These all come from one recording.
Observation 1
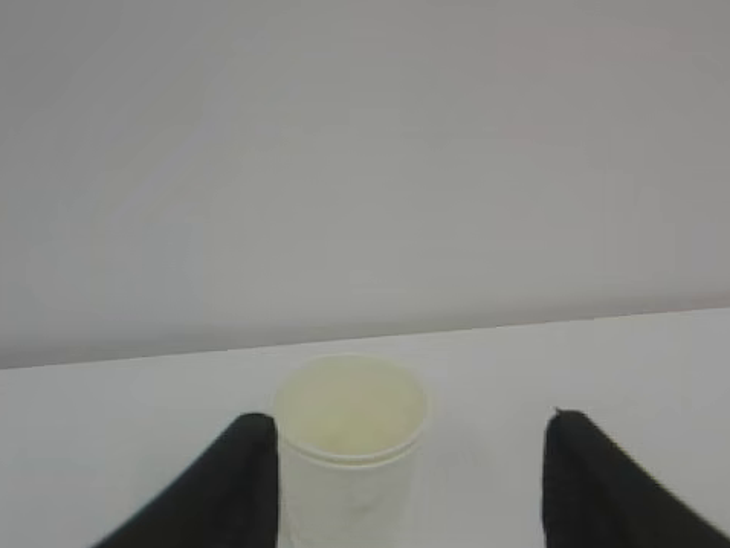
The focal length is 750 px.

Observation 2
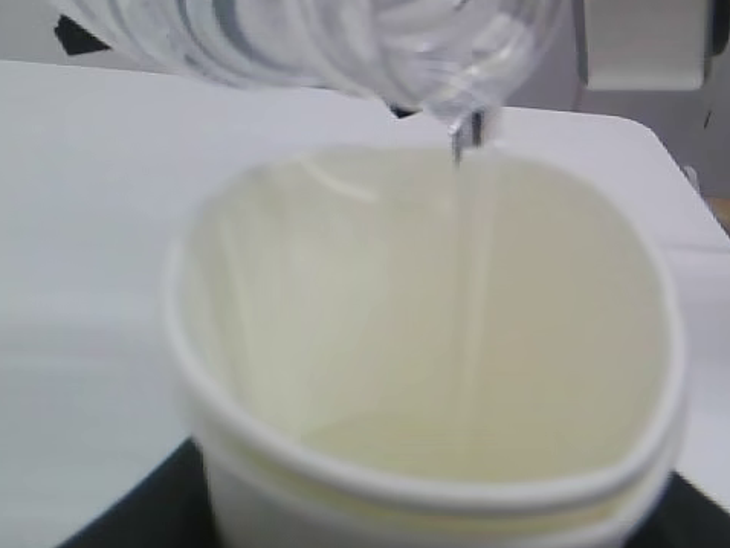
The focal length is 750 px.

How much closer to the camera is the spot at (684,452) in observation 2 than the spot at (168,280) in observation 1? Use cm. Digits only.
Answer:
24.5
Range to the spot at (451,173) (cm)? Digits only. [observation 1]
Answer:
49.4
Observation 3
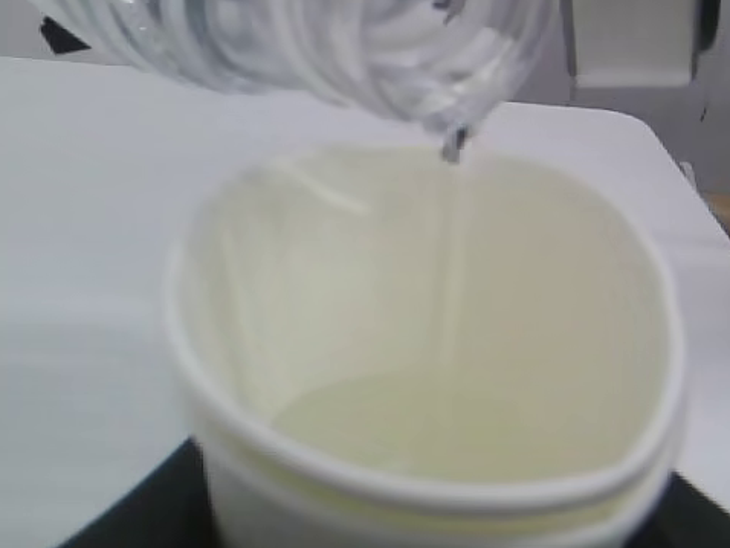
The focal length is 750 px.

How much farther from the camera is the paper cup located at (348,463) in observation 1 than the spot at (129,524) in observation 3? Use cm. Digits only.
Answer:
22.1
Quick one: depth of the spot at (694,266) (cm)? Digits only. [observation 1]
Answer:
58.0
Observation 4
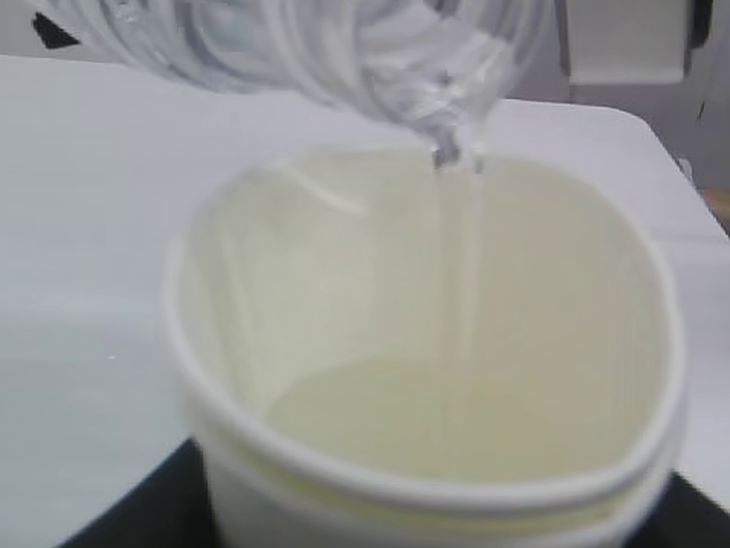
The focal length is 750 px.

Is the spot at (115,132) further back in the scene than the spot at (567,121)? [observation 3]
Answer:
nope
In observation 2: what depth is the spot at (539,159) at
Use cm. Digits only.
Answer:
45.7
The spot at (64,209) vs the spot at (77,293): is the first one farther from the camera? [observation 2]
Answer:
yep
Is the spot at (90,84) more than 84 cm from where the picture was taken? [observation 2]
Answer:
nope
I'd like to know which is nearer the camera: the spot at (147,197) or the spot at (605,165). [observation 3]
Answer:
spot at (147,197)
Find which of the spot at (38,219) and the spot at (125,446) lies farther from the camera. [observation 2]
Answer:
spot at (38,219)
